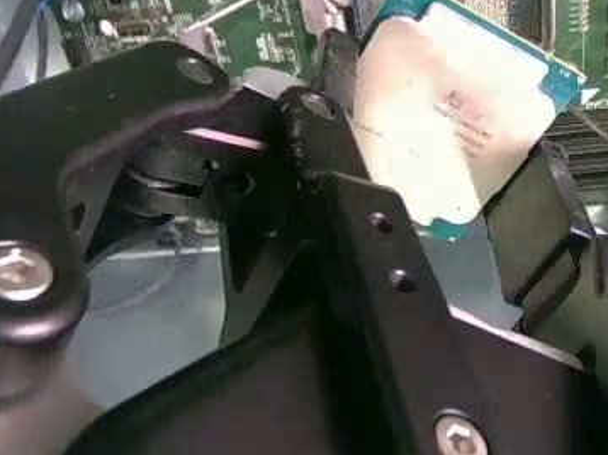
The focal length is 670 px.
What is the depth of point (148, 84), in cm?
9.5
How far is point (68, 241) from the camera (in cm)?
6.6
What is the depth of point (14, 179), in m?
0.07
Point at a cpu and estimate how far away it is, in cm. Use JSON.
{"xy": [444, 126], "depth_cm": 14.5}
